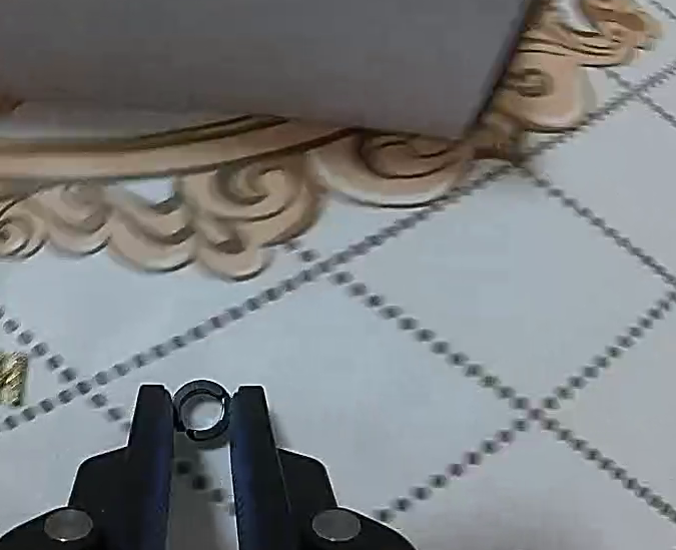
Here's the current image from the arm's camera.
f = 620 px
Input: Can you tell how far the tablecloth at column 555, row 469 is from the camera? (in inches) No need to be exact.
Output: The depth is 5 in.
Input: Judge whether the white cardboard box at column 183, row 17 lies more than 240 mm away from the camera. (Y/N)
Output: N
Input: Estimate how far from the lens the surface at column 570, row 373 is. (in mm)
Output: Maybe 144 mm.
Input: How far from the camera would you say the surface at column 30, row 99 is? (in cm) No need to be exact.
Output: Roughly 15 cm from the viewpoint.
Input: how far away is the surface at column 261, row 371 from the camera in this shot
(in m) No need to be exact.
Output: Roughly 0.13 m.
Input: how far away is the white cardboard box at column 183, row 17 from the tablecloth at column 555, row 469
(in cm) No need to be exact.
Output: 13 cm
